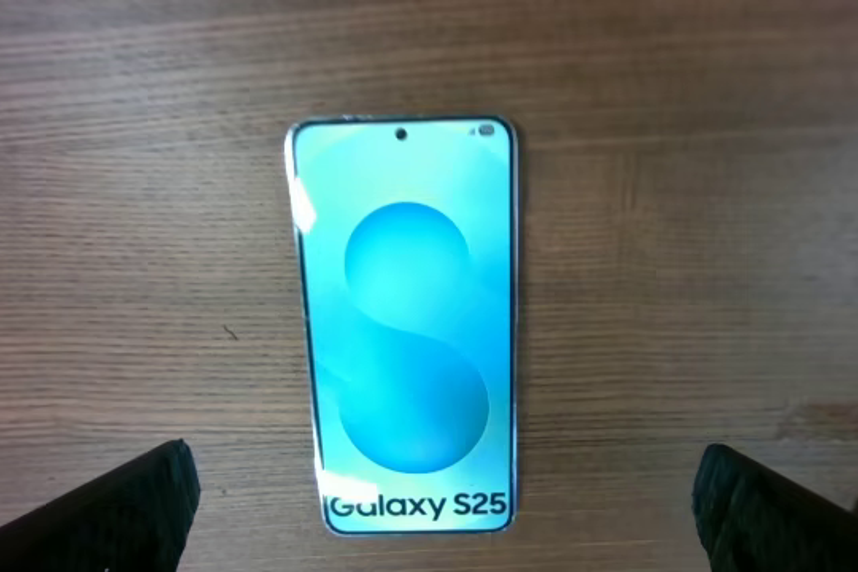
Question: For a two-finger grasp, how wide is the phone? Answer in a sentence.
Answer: The physical width of the phone comes out to 0.068 m.

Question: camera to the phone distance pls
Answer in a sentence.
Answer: The depth of the phone is 0.159 m.

